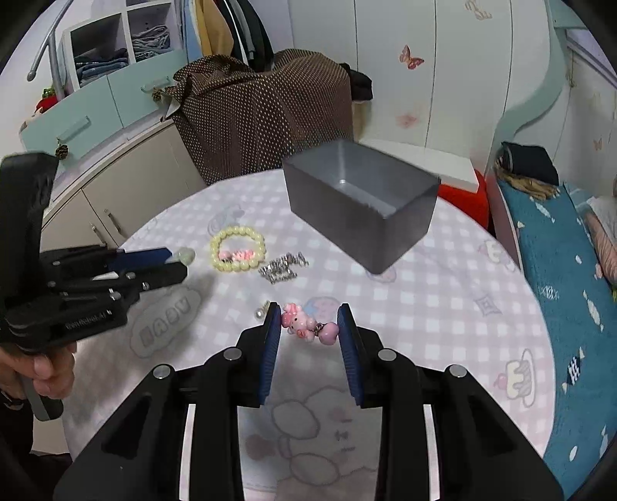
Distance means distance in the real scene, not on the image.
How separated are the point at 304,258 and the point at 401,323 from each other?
0.112 metres

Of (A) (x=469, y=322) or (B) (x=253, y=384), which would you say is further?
(A) (x=469, y=322)

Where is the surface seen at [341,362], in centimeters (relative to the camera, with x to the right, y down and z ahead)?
(2.5, 8.2, 16.2)

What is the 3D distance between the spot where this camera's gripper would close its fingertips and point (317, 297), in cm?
7.5

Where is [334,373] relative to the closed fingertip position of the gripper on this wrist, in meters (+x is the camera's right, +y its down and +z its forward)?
(0.018, 0.053, 0.028)

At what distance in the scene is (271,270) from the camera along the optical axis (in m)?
0.230

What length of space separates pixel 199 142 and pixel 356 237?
844 millimetres

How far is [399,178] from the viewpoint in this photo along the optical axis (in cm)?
23.7

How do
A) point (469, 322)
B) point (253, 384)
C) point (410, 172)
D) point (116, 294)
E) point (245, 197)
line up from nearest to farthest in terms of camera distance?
point (253, 384) < point (116, 294) < point (469, 322) < point (410, 172) < point (245, 197)

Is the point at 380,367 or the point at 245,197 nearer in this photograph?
the point at 380,367

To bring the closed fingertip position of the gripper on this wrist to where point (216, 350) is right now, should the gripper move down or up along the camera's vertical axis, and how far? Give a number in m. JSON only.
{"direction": "down", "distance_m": 0.046}

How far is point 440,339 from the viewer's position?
16.1 cm

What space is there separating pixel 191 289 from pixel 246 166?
62.7 centimetres

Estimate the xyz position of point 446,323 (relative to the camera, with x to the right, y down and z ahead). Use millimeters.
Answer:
(116, 60, 169)

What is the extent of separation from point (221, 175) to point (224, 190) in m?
0.609

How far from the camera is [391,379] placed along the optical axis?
60 mm

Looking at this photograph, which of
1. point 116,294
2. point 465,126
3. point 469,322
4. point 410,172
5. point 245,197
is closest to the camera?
point 116,294

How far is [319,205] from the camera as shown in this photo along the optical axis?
0.229 m

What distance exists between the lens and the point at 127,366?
16.2 centimetres

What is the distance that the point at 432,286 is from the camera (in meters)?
0.196

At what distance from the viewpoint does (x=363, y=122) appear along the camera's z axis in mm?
1175

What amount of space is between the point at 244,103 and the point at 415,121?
921 mm

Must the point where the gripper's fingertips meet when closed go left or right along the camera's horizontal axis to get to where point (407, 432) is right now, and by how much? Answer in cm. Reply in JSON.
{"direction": "right", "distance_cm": 2.2}

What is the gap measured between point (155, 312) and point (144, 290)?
0.098 meters

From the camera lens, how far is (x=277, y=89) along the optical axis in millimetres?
531

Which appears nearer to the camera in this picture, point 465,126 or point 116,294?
point 116,294

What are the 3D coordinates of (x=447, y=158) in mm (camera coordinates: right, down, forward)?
(719, -479, 1008)
